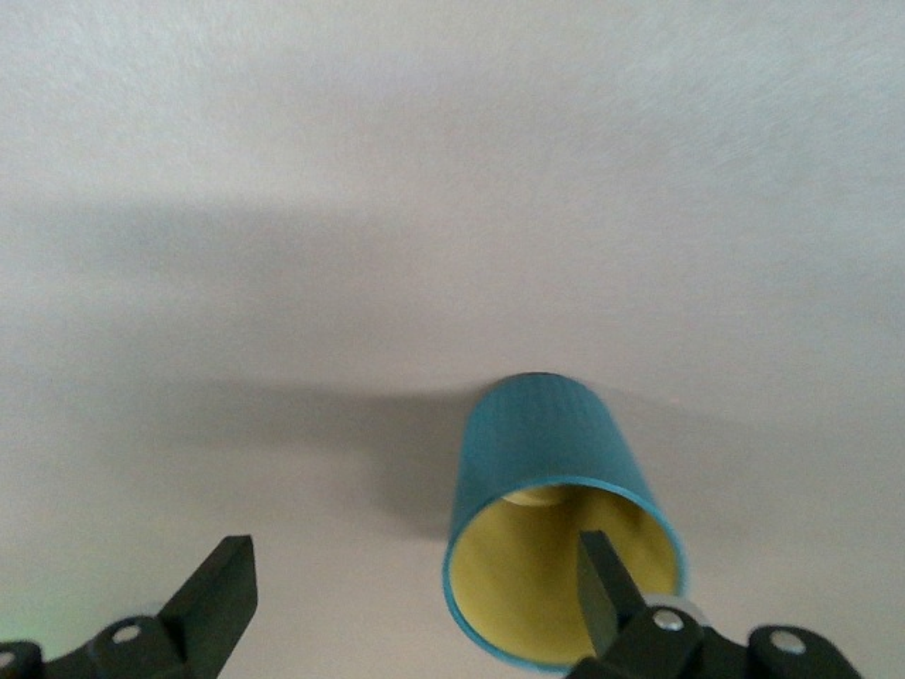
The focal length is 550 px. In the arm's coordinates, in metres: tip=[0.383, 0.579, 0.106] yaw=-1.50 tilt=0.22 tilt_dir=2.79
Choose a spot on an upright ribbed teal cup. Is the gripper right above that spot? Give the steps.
Upright ribbed teal cup: at (553, 545)
Where the gripper would land: (451, 398)
Error right in the image ~ 0.048 m
Error up in the image ~ -0.050 m
Image right, in the arm's axes = (cos(yaw), sin(yaw)) = (cos(-1.50), sin(-1.50)) = (0.071, -0.997)
Image up, in the arm's axes = (-sin(yaw), cos(yaw)) = (0.997, 0.071)
Move = error right * image right + error up * image up = 0.048 * (0.071, -0.997) + (-0.050) * (0.997, 0.071) = (-0.046, -0.051) m
New position = tip + move = (0.383, 0.579) + (-0.046, -0.051) = (0.337, 0.528) m
Length of the move = sqrt((-0.046)**2 + (-0.051)**2) = 0.069 m
Lined up (within 0.02 m)? 0.069 >= 0.02, so no
